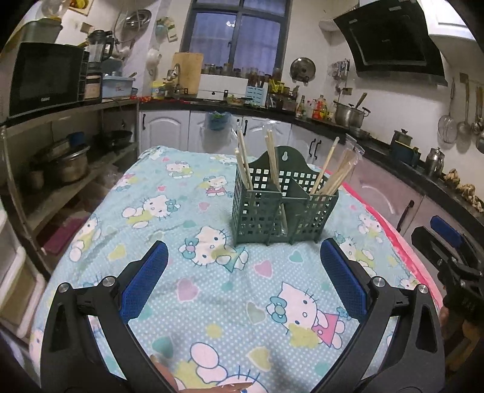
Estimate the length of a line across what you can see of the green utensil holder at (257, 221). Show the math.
Physical span ≈ 17.5 cm
Edge pixels: (283, 146), (286, 242)
Apparent span = √((286 − 283)² + (242 − 146)²) = 96 px
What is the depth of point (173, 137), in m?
1.349
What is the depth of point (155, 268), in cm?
8.9
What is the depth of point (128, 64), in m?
1.165
